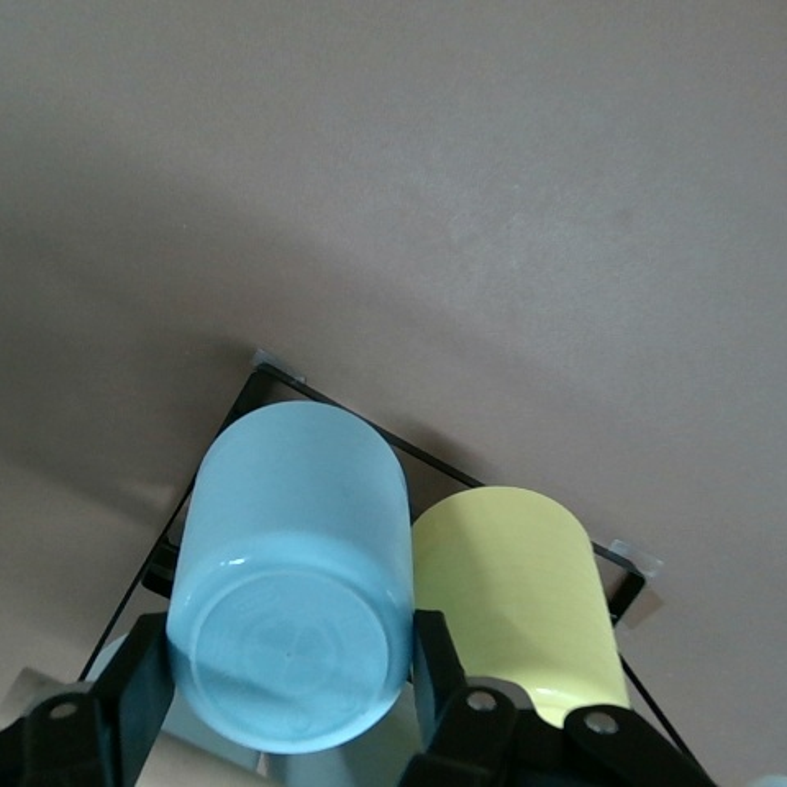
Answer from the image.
Operator: Horizontally in the image, is the yellow cup at x=517, y=599 on the left or the right of the light blue cup at x=291, y=599?
A) right
B) left
Robot: A) right
Operator: is a 4cm opening between the fingers too small for the light blue cup at x=291, y=599?
A) Yes
B) No
Robot: A) Yes
